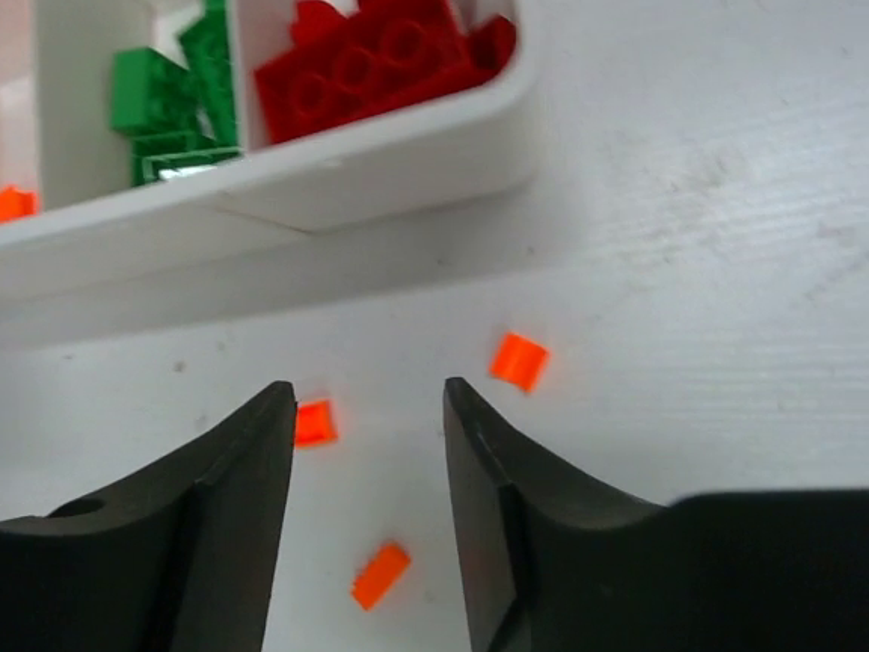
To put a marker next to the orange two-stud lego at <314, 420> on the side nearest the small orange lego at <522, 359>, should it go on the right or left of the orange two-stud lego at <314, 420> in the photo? right
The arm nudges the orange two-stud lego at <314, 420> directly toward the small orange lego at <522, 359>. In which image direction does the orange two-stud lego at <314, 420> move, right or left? right
